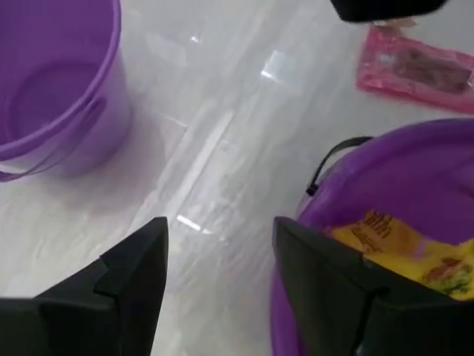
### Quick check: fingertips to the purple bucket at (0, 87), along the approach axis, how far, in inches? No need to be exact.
7 in.

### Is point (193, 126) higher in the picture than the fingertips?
Yes.

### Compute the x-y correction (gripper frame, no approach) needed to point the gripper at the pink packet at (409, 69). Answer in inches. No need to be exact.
Right: 7 in, up: 2 in.

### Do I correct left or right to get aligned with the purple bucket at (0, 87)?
Left.

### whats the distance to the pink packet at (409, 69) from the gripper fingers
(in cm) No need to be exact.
27 cm.

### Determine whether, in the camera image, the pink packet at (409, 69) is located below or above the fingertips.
Above.

